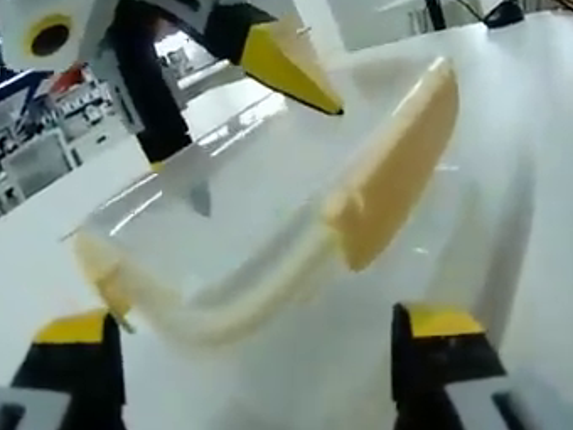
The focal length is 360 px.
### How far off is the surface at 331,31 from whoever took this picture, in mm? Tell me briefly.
The distance between the lens and the surface at 331,31 is 4176 millimeters.

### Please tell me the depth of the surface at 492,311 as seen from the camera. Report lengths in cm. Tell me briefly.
The camera sees the surface at 492,311 at a depth of 12.9 centimeters.

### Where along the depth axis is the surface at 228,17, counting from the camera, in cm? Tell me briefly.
The surface at 228,17 appears at a camera distance of 13.7 centimeters.

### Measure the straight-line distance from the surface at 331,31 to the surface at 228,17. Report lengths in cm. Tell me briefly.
distance from the surface at 331,31 to the surface at 228,17 is roughly 467.9 centimeters

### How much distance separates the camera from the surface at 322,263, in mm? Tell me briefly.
The distance between the lens and the surface at 322,263 is 92 millimeters.

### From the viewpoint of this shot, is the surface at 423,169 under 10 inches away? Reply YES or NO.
YES

